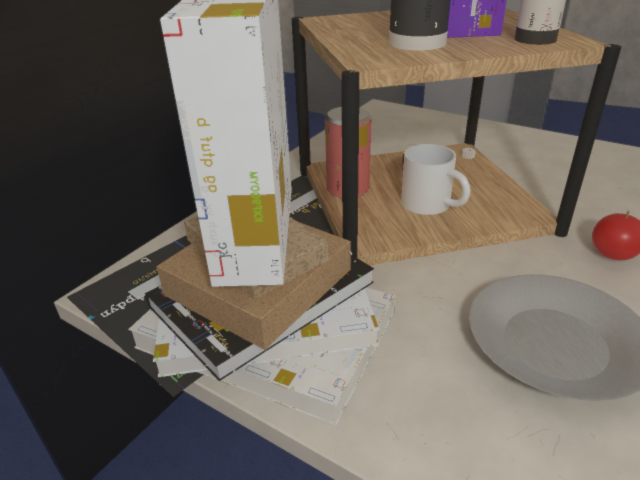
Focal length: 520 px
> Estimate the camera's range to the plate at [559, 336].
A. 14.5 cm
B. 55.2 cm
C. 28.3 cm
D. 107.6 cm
B
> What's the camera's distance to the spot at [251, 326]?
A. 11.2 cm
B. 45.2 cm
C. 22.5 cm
B
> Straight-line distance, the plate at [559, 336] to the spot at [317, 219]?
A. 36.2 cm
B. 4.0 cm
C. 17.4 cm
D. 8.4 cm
A
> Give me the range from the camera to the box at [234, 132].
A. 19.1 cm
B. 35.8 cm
B
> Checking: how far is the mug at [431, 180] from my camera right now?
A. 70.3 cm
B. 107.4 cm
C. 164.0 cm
A
